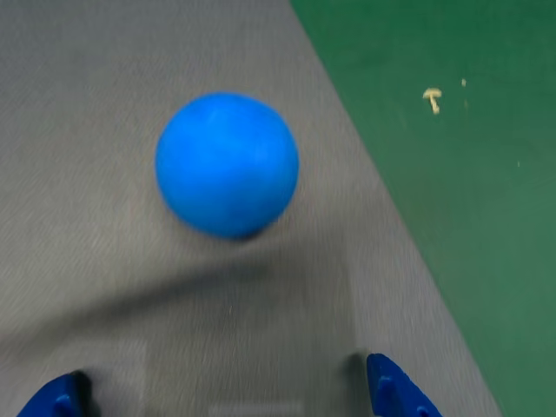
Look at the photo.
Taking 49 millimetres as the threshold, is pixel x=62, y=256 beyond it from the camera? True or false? True
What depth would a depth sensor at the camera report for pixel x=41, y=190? 99 millimetres
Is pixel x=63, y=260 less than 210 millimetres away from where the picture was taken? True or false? True
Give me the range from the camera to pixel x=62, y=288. 92 millimetres
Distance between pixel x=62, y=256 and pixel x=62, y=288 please 10 millimetres
